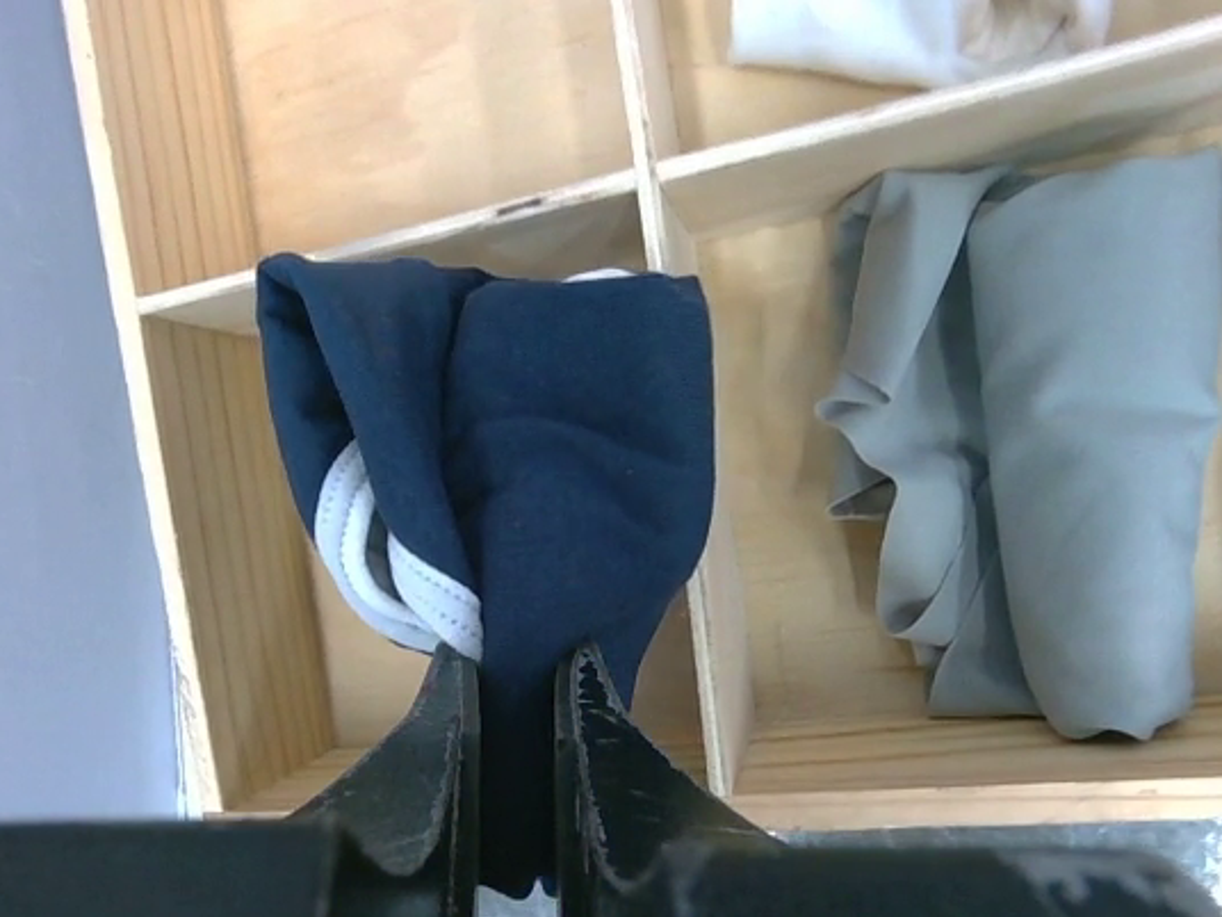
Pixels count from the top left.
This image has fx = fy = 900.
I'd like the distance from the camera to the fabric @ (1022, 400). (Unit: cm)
The fabric @ (1022, 400) sits about 15.3 centimeters away.
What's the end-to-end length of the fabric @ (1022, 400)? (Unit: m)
Around 0.097 meters long.
